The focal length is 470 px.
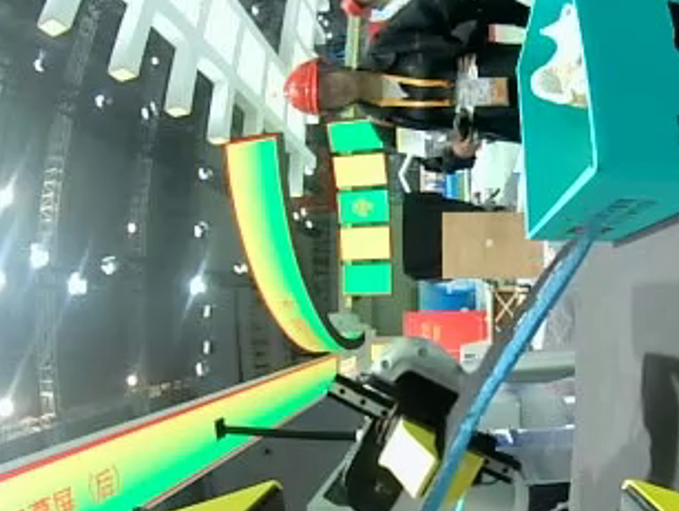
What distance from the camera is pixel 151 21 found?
5.736 m

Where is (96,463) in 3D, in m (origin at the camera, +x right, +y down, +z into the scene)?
(-3.269, 2.414, 5.002)

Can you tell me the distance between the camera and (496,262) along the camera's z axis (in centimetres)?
505.9

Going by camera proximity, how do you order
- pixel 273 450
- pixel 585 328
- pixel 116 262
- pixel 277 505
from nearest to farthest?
pixel 277 505 < pixel 585 328 < pixel 116 262 < pixel 273 450

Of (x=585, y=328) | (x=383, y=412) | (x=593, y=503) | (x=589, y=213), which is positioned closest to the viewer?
(x=383, y=412)

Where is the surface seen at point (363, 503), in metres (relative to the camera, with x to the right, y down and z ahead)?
(0.011, 0.170, 0.293)

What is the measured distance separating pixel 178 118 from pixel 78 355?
364.1 cm

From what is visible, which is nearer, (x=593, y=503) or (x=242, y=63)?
(x=593, y=503)

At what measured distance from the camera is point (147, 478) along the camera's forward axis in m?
5.571

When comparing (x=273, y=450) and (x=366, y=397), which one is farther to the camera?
(x=273, y=450)

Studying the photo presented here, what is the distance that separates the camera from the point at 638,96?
0.308 m

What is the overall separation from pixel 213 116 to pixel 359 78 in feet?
21.246

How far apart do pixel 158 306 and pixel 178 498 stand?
9.604ft

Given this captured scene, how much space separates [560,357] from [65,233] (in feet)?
18.244

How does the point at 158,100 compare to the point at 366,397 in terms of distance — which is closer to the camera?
the point at 366,397

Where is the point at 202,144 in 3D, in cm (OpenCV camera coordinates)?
(-225.1, -179.0, 721.6)

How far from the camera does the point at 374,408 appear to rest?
0.290m

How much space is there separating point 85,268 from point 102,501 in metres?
2.902

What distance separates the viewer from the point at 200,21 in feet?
21.973

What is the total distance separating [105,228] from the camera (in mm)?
5672

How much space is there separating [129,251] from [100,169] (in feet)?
3.877

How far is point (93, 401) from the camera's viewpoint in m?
5.305

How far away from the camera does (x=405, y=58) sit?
1.464 meters
